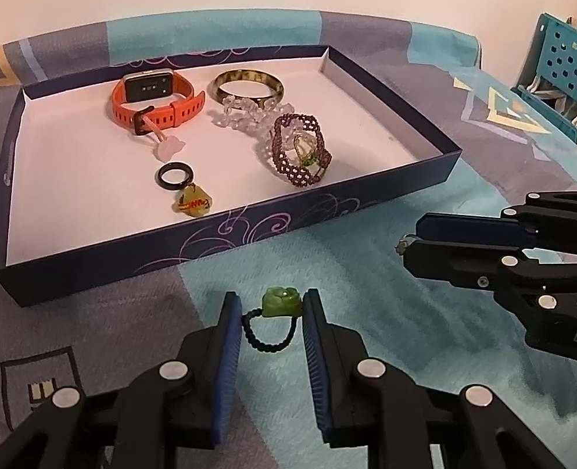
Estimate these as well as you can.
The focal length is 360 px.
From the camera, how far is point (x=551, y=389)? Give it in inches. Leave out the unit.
6.1
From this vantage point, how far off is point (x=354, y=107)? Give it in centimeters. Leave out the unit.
30.9
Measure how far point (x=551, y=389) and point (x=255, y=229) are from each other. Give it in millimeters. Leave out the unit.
201
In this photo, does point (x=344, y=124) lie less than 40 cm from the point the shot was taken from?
Yes.
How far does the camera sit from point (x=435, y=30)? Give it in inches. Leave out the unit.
18.9
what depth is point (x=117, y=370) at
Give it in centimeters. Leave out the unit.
13.4
